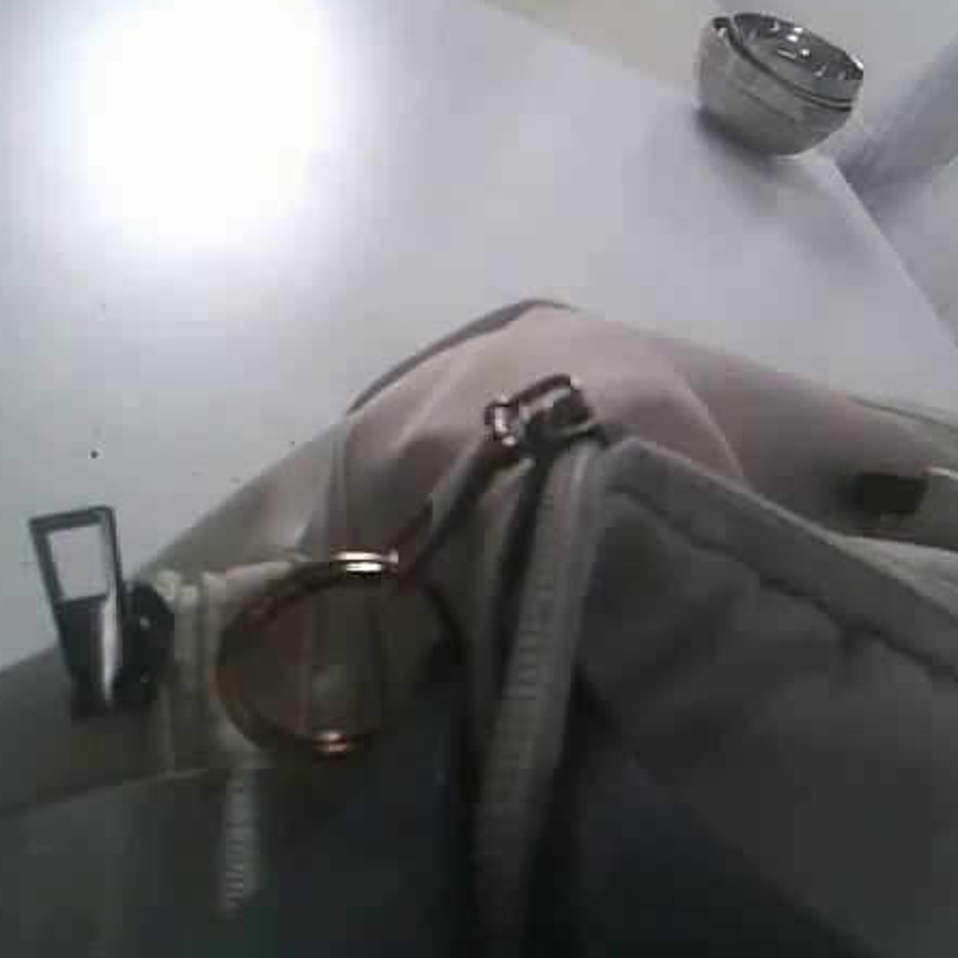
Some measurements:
(1) For a two-finger grasp, how wide is the shiny round metal tin near column 778, row 80? Round it.
Solution: approx. 15 cm
(2) How far apart, point to point, are the shiny round metal tin near column 778, row 80 and the grey zipper near column 526, row 689? Round it.
Solution: approx. 94 cm
(3) Which of the shiny round metal tin near column 778, row 80 and the grey zipper near column 526, row 689 is at the front, depth-wise?
Solution: the grey zipper
